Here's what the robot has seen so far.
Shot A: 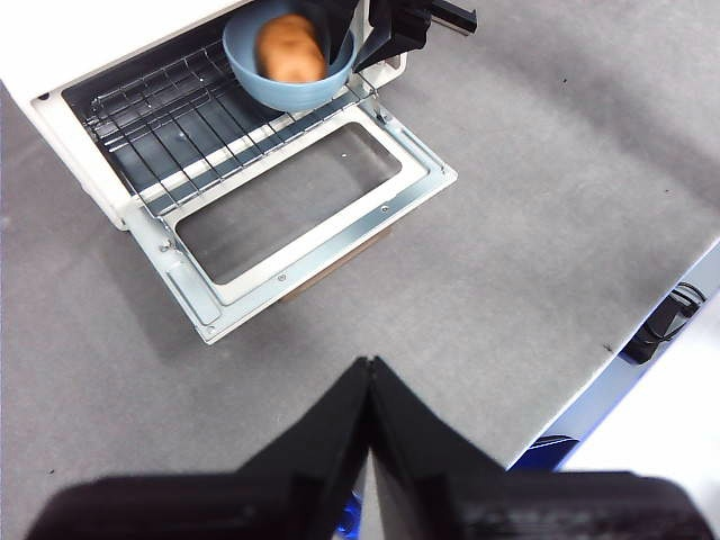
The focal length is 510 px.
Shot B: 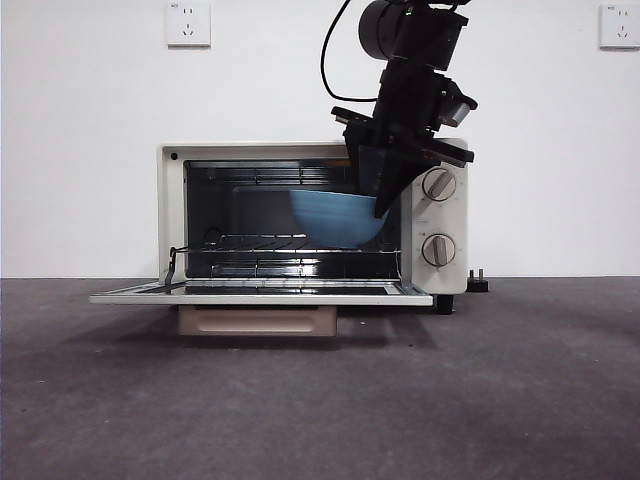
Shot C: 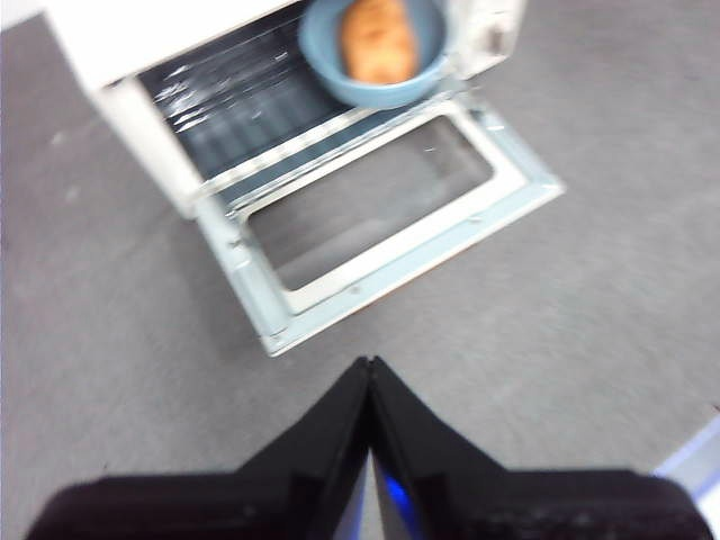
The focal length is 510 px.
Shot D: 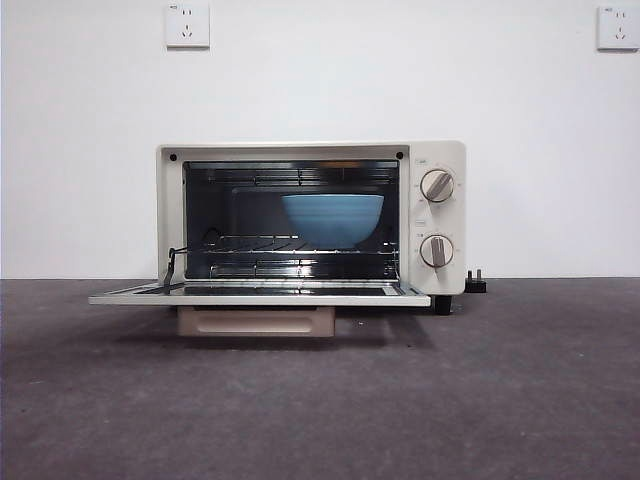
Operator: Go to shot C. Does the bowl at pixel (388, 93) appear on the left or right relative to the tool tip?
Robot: right
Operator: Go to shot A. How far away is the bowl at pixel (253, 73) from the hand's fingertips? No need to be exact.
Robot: roughly 16in
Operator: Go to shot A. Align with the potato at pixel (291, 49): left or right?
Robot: left
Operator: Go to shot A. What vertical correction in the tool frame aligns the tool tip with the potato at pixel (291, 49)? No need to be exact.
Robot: up by 4in
